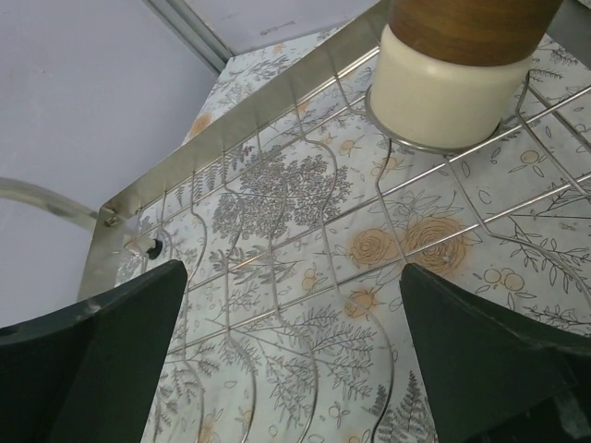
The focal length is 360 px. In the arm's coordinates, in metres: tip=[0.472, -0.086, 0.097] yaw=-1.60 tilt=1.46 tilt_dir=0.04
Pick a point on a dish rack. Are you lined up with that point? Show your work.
Dish rack: pixel (294, 231)
Where the gripper would land if lowered vertically: (374, 328)
Gap right in the image ≈ -0.059 m
Gap up in the image ≈ 0.088 m
Image right, in the arm's axes = (cos(yaw), sin(yaw)) = (cos(-1.60), sin(-1.60)) = (-0.029, -1.000)
Image up, in the arm's axes = (-sin(yaw), cos(yaw)) = (1.000, -0.029)
Move = gap right × image right + gap up × image up = -0.059 × (-0.029, -1.000) + 0.088 × (1.000, -0.029) = (0.090, 0.056) m
Target = tip + move = (0.472, -0.086) + (0.090, 0.056) = (0.562, -0.030) m
Length of the move = √(0.090² + 0.056²) = 0.106 m
Lined up (within 0.02 m)? 0.106 ≥ 0.02, so no
